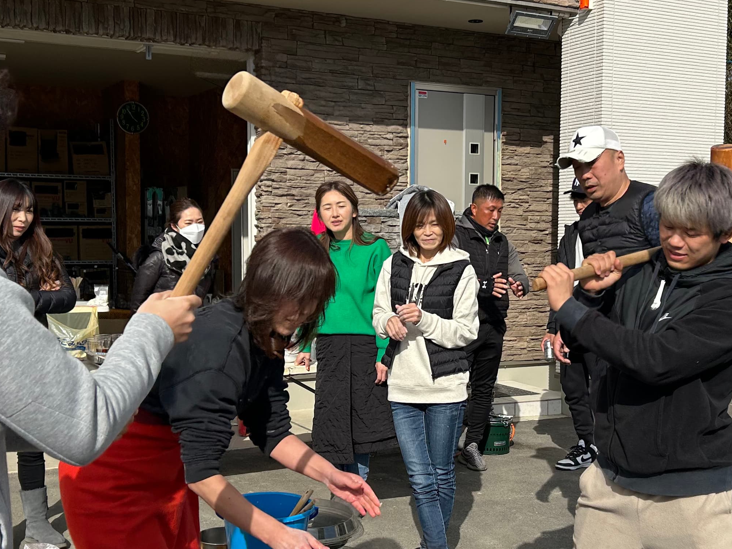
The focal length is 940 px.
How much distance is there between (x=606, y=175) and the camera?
498cm

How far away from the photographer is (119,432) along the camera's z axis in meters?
1.67

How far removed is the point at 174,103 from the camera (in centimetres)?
1440

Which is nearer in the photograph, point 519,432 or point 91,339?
point 91,339

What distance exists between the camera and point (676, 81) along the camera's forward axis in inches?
381

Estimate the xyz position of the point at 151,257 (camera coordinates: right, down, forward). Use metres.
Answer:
(-1.43, -0.11, 6.39)

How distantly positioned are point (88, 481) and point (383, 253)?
11.9 ft

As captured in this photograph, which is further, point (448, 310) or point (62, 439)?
point (448, 310)

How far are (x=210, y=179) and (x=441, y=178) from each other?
15.1 feet

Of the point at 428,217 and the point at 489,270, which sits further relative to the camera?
the point at 489,270

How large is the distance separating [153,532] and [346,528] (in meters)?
1.20

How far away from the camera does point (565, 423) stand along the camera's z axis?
902 cm

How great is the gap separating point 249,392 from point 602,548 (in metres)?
1.36

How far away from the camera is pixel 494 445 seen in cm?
760

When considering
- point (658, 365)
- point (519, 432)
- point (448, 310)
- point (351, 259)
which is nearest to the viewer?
point (658, 365)

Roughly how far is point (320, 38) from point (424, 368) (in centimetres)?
567

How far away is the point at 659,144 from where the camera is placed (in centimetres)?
956

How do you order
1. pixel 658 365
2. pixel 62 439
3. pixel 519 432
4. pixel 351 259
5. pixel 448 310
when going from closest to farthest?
pixel 62 439
pixel 658 365
pixel 448 310
pixel 351 259
pixel 519 432

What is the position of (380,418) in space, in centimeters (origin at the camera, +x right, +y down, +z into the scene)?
(9, 89, 574)

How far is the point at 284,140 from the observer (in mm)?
2920

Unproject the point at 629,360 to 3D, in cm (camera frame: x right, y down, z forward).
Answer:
(83, 27, 292)

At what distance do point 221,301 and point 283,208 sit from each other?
21.5 ft

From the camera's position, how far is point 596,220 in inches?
199
